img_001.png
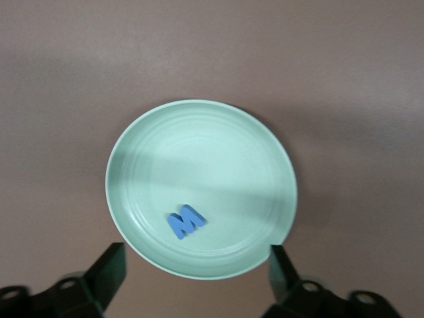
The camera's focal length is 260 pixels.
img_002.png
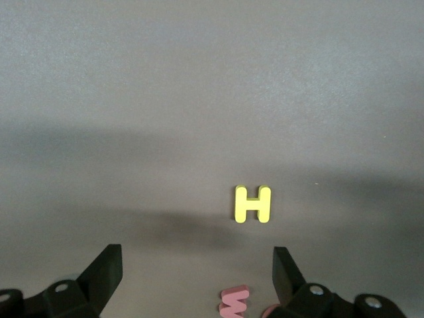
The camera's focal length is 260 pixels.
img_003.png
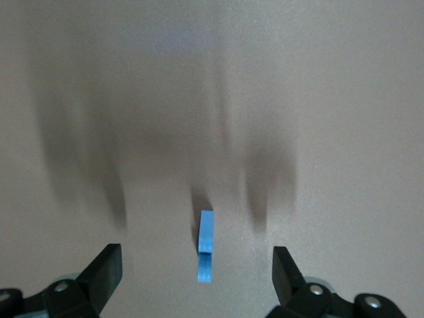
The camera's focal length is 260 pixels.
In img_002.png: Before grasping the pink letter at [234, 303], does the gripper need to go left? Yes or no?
no
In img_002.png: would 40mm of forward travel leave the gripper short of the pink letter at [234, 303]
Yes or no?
yes
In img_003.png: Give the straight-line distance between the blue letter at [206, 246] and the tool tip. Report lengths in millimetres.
about 26mm
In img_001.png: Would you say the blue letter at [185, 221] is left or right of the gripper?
left
